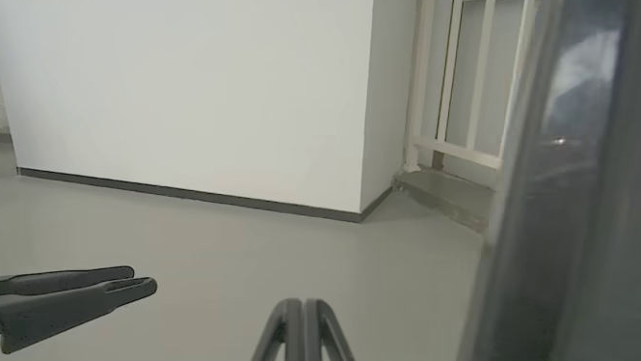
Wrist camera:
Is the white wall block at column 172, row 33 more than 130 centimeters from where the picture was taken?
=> Yes.
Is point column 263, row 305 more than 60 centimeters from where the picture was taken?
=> Yes.
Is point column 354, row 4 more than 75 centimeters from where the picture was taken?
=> Yes.
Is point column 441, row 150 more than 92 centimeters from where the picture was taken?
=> Yes.
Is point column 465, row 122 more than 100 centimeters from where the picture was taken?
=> Yes.
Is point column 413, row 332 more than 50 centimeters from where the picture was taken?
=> Yes.
